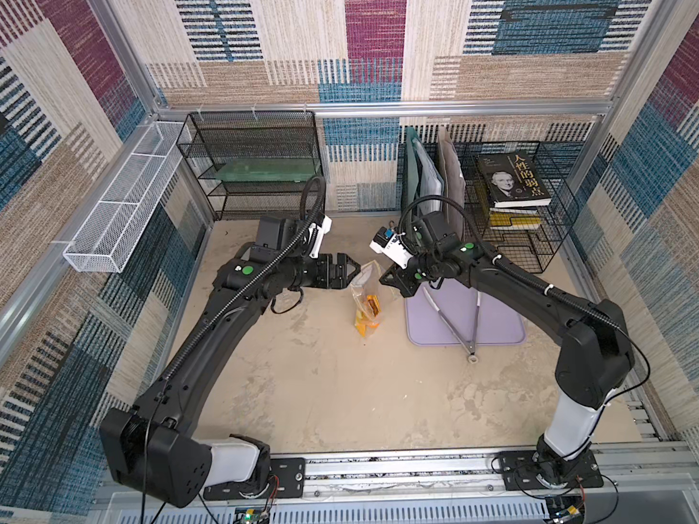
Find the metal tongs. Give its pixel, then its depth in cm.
(472, 359), 89.1 cm
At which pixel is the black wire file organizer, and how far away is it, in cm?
(528, 195), 95.4 cm
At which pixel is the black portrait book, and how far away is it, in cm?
(512, 180), 99.7 cm
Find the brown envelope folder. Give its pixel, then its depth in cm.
(452, 193), 102.4 cm
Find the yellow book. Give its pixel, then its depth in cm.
(509, 218), 92.3 cm
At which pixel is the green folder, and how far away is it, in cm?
(411, 148), 98.9 cm
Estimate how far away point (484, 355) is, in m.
0.911
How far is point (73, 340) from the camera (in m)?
0.697
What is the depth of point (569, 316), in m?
0.491
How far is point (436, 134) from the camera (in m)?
1.034
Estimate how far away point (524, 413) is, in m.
0.832
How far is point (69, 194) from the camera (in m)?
0.688
